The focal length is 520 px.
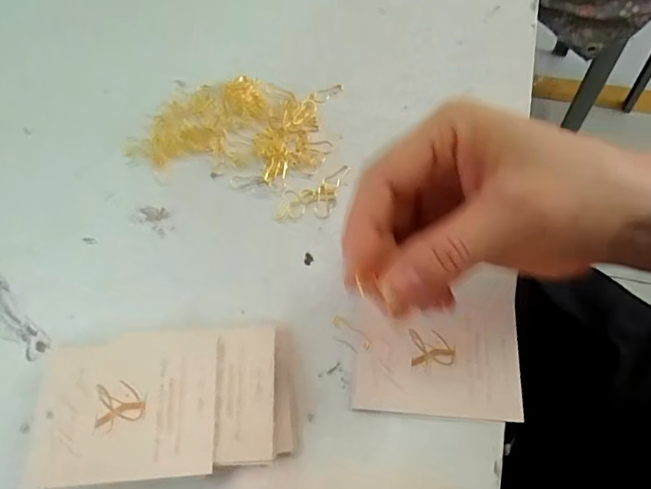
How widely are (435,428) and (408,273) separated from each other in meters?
0.098

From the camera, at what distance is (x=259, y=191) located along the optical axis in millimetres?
309

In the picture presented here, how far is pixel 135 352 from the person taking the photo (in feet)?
0.811

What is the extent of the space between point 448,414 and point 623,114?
1.200m

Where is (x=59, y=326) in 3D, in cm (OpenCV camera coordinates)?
(-13.9, 4.3, 27.8)

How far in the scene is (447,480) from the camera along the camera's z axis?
23.2 cm

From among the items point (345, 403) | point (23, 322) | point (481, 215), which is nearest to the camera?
point (481, 215)

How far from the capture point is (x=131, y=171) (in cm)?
32.1

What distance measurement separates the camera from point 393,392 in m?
0.250

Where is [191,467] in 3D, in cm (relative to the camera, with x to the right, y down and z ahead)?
(-5.6, 9.3, 22.1)

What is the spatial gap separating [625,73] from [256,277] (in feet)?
4.062

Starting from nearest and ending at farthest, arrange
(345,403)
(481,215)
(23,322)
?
1. (481,215)
2. (345,403)
3. (23,322)

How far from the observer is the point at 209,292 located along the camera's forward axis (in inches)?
11.06

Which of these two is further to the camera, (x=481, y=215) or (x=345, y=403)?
(x=345, y=403)

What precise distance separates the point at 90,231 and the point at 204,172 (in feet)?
0.238

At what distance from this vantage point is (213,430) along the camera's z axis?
0.229 metres

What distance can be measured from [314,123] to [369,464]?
0.201 m

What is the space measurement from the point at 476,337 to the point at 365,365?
0.057 metres

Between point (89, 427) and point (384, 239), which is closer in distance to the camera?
point (384, 239)

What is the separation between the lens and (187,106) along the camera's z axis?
0.341m

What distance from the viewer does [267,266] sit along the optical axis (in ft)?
0.940

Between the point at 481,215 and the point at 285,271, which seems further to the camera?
the point at 285,271

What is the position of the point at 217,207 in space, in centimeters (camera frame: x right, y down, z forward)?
(-6.2, -2.2, 30.5)
